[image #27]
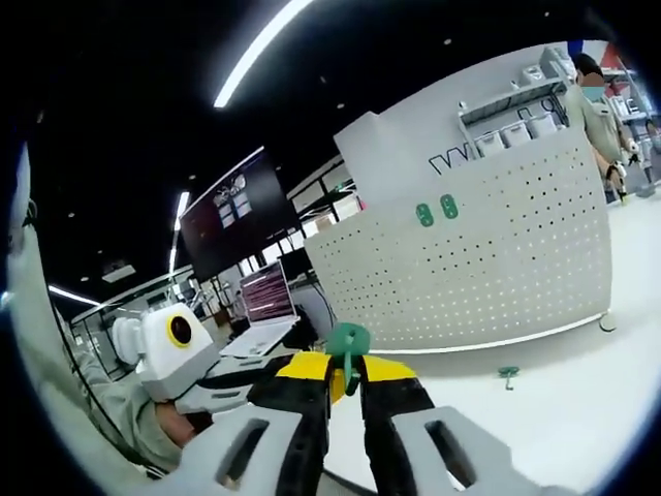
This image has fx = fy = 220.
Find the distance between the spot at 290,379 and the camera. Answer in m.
0.076
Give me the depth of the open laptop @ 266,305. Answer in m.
0.882
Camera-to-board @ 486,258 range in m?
0.334
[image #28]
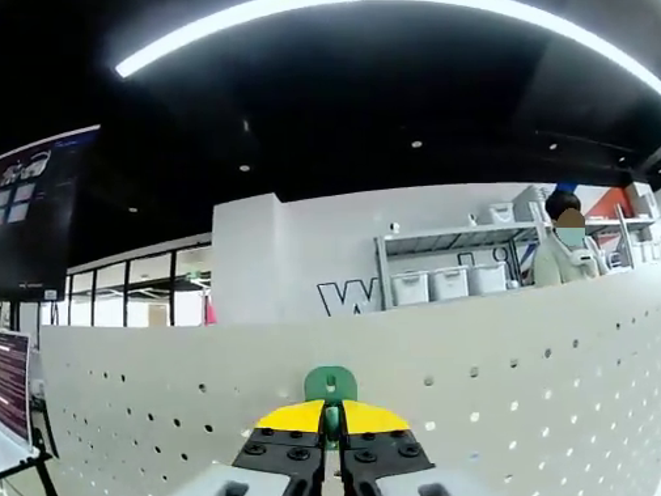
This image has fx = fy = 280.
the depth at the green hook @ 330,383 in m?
0.118
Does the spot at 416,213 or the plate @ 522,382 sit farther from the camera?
spot at 416,213
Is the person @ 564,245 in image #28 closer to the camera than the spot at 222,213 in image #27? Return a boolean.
false
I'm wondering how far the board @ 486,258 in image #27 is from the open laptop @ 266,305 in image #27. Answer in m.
0.827
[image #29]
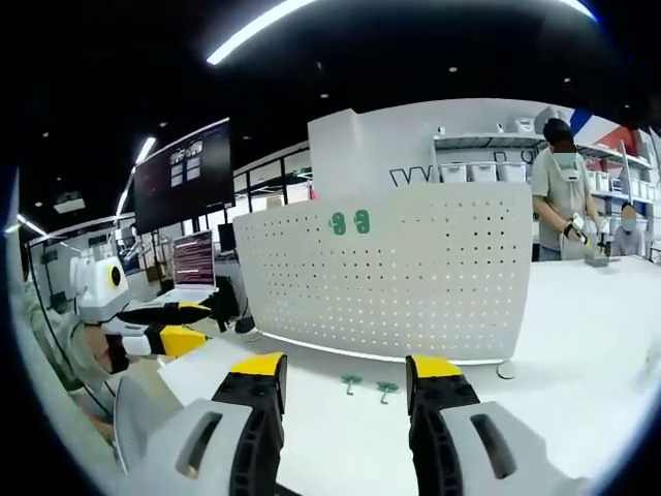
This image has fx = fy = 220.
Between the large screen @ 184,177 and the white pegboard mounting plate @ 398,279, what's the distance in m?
0.831
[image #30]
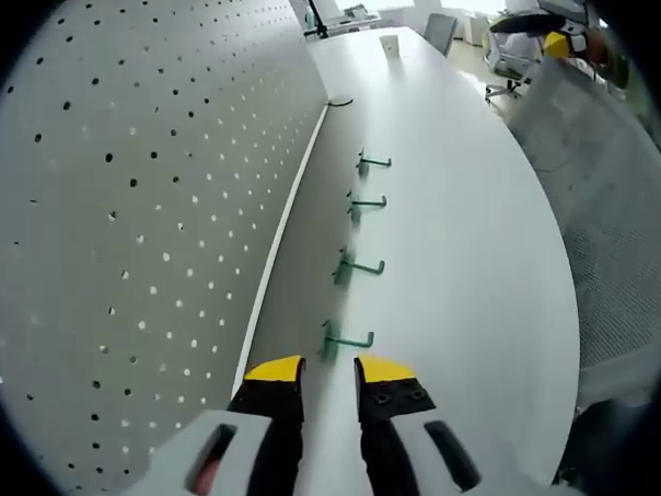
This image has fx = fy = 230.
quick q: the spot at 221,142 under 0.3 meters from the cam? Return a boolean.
true
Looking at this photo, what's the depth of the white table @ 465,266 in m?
0.196
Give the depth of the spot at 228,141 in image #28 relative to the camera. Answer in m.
2.321
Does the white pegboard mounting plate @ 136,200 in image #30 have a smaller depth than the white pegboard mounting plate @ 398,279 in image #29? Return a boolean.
true
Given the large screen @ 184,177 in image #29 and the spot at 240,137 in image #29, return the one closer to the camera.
large screen @ 184,177 in image #29
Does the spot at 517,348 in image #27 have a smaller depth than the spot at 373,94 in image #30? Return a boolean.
true
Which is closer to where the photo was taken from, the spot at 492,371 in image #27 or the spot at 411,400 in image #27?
spot at 411,400 in image #27
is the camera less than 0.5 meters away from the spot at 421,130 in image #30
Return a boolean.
true
